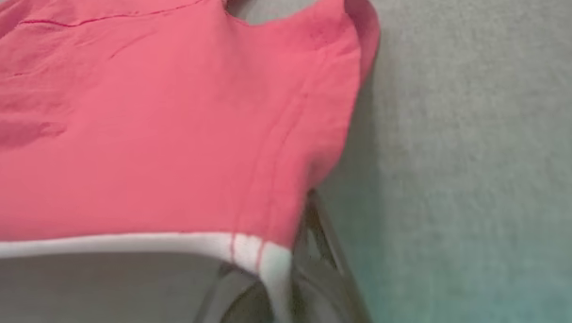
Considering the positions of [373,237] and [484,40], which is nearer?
[373,237]

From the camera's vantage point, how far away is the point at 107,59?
237 millimetres

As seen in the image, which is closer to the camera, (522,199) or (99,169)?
(522,199)

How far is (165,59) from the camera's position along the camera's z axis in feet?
0.691

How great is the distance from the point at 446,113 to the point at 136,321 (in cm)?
12.1

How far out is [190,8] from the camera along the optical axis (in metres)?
0.244

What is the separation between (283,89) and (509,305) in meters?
0.097

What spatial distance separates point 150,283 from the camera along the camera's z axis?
0.504 feet

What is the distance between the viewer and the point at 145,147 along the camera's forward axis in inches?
6.62

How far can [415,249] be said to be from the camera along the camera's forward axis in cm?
12.8

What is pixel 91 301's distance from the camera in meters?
0.158

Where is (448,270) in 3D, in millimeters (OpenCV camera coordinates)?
(42, 28, 121)

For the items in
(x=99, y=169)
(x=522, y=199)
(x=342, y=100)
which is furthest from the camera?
(x=99, y=169)

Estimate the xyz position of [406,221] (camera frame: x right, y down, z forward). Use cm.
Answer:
(3.5, 1.7, 13.4)

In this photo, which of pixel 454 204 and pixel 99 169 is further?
pixel 99 169

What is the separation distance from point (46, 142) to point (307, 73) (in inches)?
4.67

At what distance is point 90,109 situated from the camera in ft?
0.676

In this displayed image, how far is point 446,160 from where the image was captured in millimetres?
142

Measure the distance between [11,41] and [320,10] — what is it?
7.92 inches

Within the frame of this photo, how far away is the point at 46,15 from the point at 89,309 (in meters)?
0.205

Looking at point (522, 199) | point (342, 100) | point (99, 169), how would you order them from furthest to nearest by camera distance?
1. point (99, 169)
2. point (342, 100)
3. point (522, 199)

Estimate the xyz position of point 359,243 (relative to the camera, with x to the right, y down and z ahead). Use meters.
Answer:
(0.021, 0.024, 0.135)

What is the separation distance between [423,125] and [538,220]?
0.154ft
